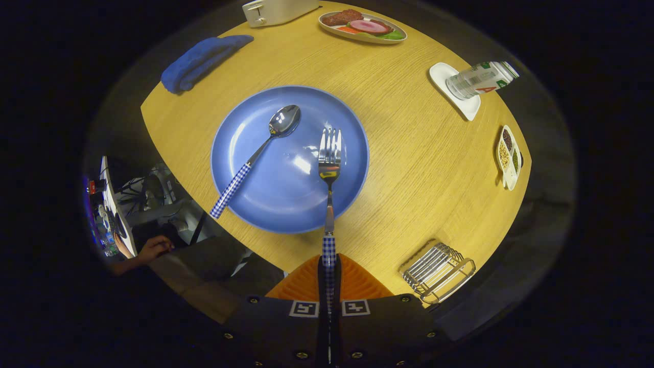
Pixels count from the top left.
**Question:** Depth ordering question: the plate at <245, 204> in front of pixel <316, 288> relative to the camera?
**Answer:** no

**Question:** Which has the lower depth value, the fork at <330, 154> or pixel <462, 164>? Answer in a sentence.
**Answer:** Between the fork at <330, 154> and pixel <462, 164>, the one more in the foreground is the fork at <330, 154>.

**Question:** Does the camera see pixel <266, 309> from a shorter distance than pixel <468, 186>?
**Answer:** yes

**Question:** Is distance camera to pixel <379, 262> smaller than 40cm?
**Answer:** yes

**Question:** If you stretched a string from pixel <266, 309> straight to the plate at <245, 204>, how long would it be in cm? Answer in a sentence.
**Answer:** The real-world distance between pixel <266, 309> and the plate at <245, 204> is approximately 17.4cm.

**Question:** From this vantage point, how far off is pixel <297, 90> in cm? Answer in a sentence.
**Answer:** Relative to the camera, pixel <297, 90> sits at a depth of 17.5cm.

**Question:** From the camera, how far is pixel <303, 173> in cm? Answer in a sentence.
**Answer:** From where the picture was taken, pixel <303, 173> is about 21.3cm away.

